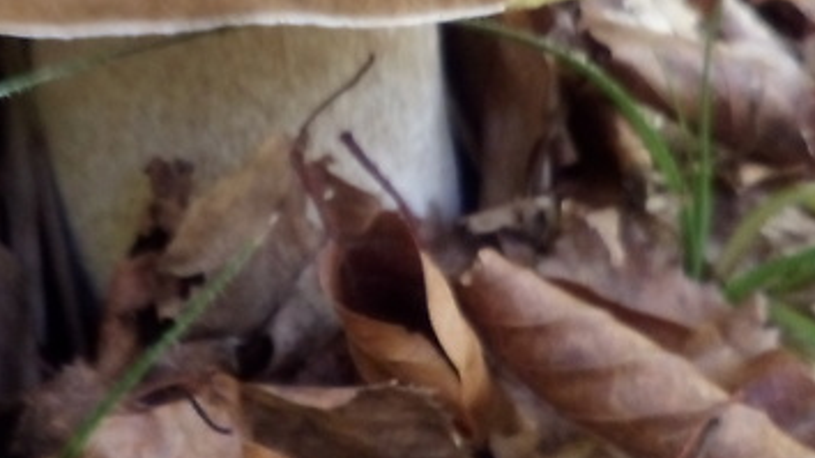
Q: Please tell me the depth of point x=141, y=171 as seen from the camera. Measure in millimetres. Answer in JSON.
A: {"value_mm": 303}
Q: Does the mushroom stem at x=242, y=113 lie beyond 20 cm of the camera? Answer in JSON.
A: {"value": true}
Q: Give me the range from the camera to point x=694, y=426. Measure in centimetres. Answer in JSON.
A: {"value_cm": 27.4}
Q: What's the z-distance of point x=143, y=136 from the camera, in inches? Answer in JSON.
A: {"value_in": 11.9}
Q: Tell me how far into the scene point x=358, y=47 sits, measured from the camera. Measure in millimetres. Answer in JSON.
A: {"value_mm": 298}
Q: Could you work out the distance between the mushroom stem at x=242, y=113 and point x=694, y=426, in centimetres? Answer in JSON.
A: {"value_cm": 7.8}
